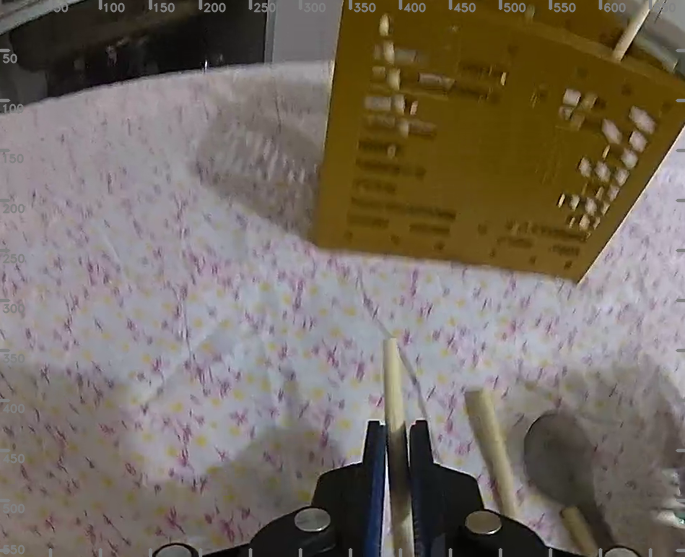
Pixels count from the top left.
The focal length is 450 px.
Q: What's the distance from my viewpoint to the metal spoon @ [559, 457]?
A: approximately 16.3 centimeters
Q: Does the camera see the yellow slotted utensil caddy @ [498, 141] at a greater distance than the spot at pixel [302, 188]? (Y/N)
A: N
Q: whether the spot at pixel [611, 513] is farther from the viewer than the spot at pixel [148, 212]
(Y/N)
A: N
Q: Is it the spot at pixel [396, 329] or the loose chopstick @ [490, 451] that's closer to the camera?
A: the loose chopstick @ [490, 451]
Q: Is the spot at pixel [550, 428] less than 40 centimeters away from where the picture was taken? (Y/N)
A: Y
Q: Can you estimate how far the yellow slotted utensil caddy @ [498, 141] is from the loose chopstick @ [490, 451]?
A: approximately 12.7 centimeters
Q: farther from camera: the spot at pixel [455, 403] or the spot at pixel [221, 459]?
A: the spot at pixel [455, 403]
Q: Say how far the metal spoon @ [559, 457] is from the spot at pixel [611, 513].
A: approximately 3.7 centimeters
